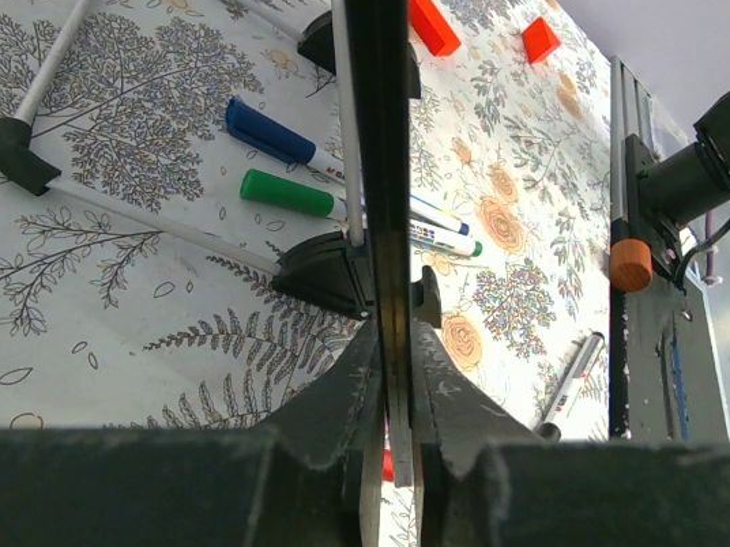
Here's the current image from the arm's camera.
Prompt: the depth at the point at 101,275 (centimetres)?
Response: 19.1 centimetres.

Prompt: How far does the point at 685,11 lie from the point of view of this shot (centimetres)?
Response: 70.6 centimetres.

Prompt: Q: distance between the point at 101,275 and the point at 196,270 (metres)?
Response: 0.033 metres.

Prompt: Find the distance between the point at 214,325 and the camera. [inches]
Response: 8.1 inches.

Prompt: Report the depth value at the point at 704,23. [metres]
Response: 0.708 metres.

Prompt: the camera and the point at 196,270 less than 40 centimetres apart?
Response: Yes.

